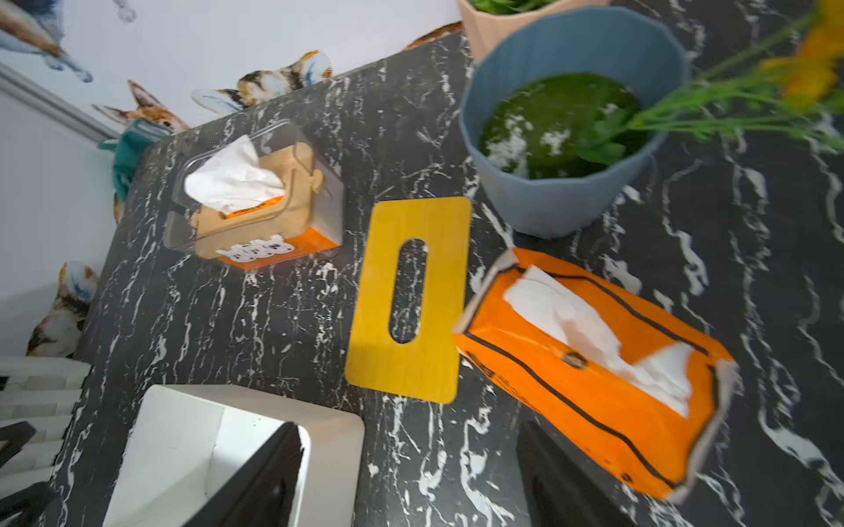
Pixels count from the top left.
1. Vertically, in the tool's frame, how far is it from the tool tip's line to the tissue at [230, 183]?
0.8 in up.
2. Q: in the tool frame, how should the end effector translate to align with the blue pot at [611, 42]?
5.8 in to the right, 5.1 in up.
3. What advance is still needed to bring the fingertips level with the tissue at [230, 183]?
About 10.1 in.
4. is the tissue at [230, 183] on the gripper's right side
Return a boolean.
False
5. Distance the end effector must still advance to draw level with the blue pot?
About 8.0 in.
